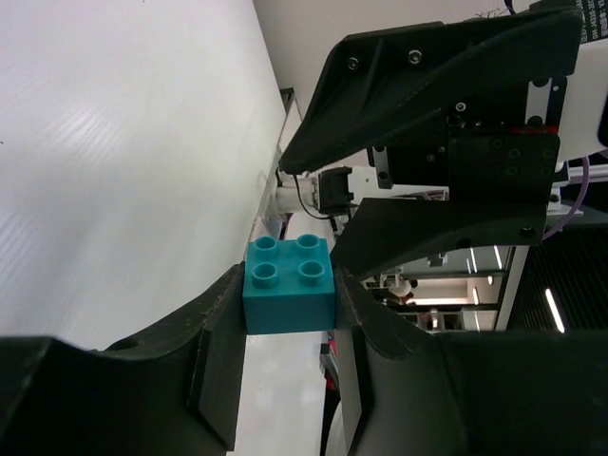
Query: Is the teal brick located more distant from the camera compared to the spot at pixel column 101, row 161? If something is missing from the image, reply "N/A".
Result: nope
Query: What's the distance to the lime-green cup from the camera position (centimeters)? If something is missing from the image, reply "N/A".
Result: N/A
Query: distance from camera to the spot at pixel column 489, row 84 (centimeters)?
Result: Somewhere near 14.7 cm.
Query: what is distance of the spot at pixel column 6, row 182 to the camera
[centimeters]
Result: It's about 23.5 cm away.
